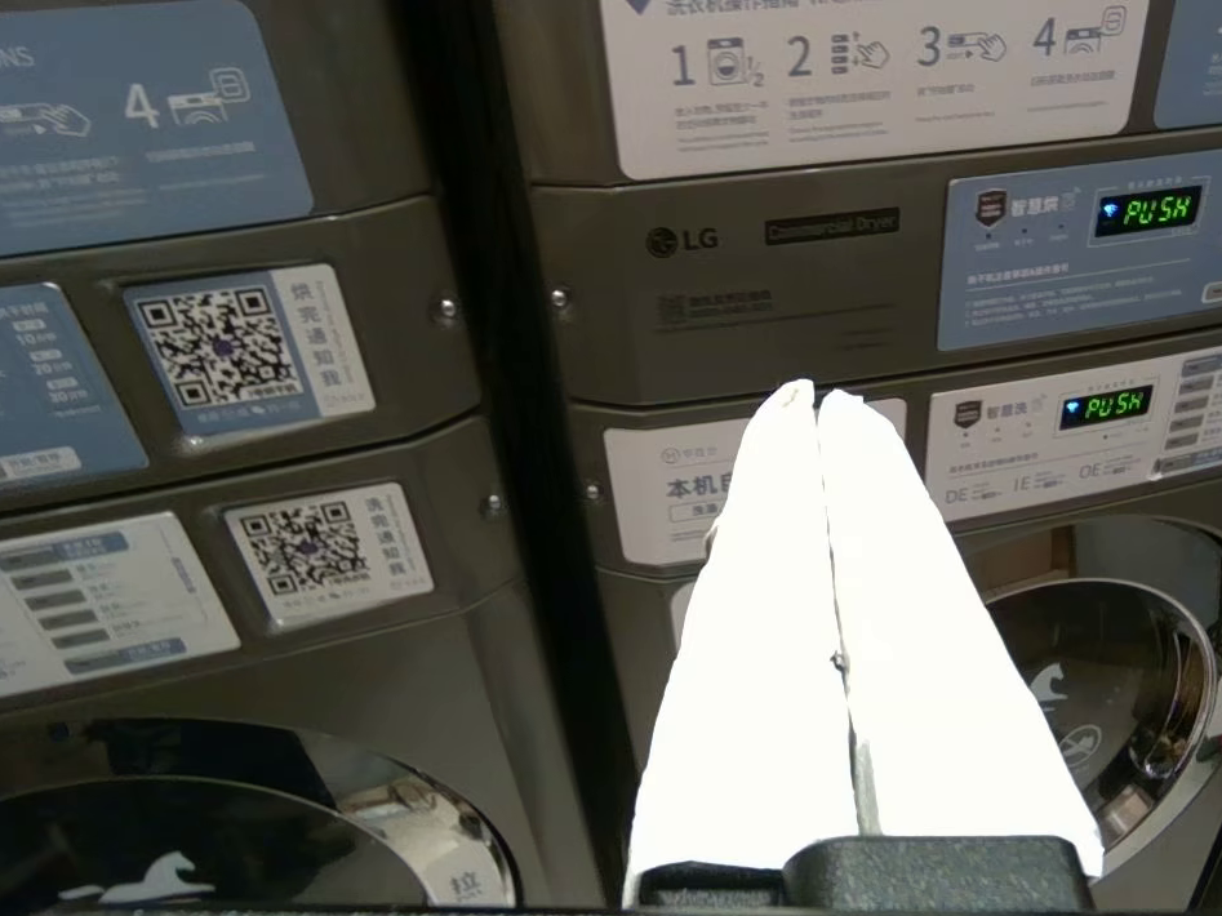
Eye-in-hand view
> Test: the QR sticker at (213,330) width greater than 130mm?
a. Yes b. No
b
